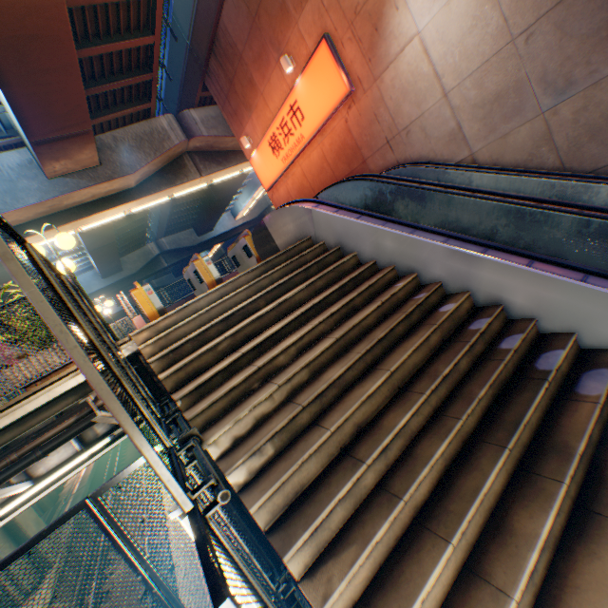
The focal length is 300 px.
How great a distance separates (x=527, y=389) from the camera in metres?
3.28

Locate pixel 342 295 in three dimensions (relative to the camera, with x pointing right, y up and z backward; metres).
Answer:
(0.66, 0.14, -5.18)

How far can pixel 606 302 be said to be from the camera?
332cm

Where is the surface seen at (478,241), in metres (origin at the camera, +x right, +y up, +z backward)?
(2.49, 0.89, -4.34)

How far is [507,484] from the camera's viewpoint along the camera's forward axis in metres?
2.75

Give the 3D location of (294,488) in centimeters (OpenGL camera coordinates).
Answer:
(-9, -175, -288)

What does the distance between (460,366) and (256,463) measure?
2595 mm

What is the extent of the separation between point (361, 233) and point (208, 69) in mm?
13246

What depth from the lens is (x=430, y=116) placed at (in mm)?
7773

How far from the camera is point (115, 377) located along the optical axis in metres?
2.81

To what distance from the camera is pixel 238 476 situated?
3.00 metres

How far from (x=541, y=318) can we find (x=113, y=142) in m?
17.4

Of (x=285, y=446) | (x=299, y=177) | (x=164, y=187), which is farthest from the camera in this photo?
(x=164, y=187)

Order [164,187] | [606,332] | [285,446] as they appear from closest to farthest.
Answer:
[285,446], [606,332], [164,187]

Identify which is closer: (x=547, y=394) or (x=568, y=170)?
(x=547, y=394)

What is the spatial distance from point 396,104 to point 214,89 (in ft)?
32.2

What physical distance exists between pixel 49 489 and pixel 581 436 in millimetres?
9847

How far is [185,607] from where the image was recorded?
3506mm

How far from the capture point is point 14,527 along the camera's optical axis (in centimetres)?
1203

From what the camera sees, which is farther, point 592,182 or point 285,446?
point 592,182

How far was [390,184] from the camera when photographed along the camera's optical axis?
681 centimetres

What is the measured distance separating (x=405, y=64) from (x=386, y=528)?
376 inches

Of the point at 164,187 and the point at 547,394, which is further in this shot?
the point at 164,187
